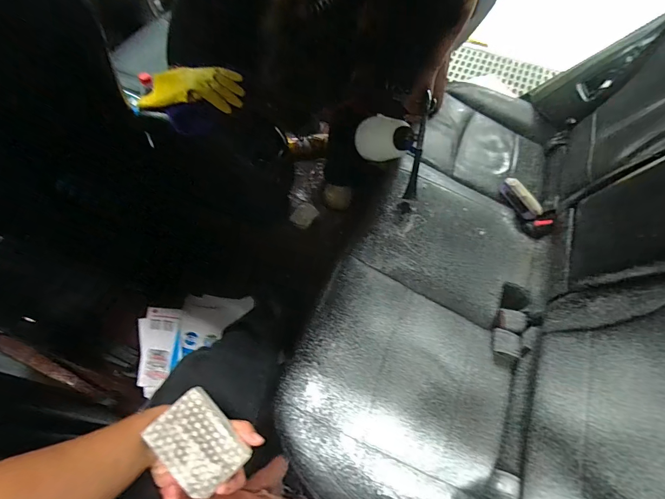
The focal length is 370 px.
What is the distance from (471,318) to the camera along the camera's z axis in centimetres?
83.9

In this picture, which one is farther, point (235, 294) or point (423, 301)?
point (235, 294)

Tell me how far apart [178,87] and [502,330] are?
91.5 cm

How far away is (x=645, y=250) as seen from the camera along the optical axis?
0.635 meters

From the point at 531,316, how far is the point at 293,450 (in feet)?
1.992

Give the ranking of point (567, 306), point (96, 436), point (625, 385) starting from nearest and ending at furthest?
point (96, 436)
point (625, 385)
point (567, 306)

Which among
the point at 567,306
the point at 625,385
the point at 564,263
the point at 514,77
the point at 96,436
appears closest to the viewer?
the point at 96,436

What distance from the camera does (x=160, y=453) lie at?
0.396m

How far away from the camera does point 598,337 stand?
648mm

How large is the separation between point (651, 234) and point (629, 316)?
15.0 cm

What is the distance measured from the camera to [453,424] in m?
0.719

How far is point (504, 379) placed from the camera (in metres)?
0.776

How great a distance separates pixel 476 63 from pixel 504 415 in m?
2.164

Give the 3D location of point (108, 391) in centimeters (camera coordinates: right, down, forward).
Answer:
(-56.6, 35.9, 92.7)

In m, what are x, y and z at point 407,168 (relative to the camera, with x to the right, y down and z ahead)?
(0.199, -0.217, 0.977)

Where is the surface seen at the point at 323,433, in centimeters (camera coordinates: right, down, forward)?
(-1.6, 32.8, 65.3)

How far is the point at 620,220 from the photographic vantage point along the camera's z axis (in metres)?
0.706

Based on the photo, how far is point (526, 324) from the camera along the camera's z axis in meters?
0.845

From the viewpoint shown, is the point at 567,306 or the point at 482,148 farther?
the point at 482,148

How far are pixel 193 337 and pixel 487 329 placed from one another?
0.761 metres

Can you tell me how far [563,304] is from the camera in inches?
28.48

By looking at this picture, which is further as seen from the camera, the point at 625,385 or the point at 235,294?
the point at 235,294

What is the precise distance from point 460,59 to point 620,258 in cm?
200.8
